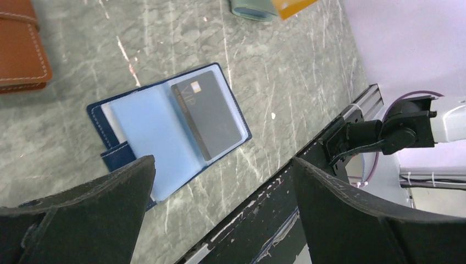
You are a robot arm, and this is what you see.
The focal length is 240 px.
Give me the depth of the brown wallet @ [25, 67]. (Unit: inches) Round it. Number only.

6

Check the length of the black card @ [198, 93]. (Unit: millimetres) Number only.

84

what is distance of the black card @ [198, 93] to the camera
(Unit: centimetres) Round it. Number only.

25

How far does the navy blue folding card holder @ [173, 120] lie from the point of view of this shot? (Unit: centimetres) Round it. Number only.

23

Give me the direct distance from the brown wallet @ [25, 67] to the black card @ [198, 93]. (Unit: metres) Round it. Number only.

0.14

